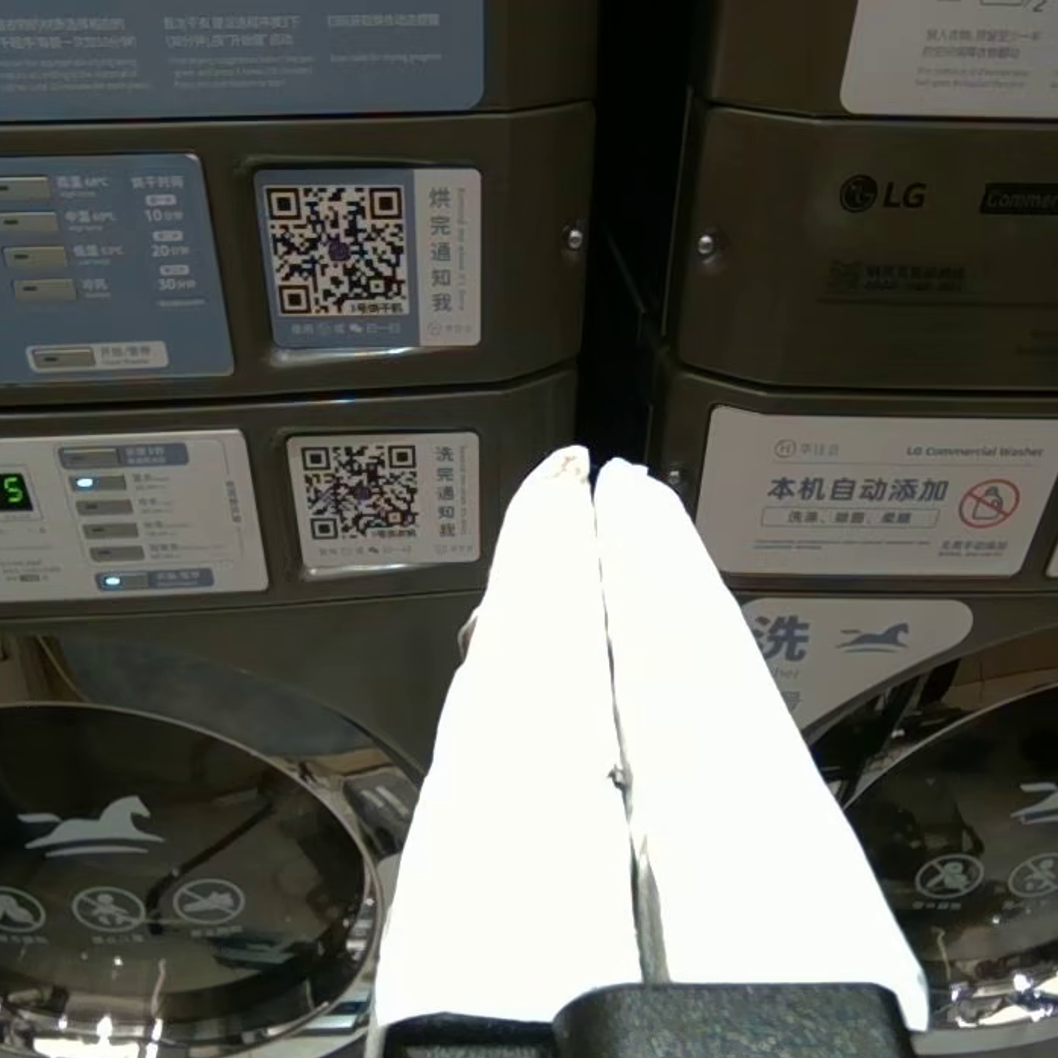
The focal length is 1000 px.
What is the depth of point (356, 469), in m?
0.536
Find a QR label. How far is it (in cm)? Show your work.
Position in the image: (335, 225)
Endpoints: (270, 252), (406, 249)
Apparent span = sqrt((406 - 270)^2 + (252 - 249)^2) = 136 px
Physical span: about 6.3 cm
Depth = focal length * physical span / apparent span = 1000 * 6.3 / 136 = 46.3 cm
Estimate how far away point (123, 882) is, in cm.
75.2
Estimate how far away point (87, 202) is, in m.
0.431
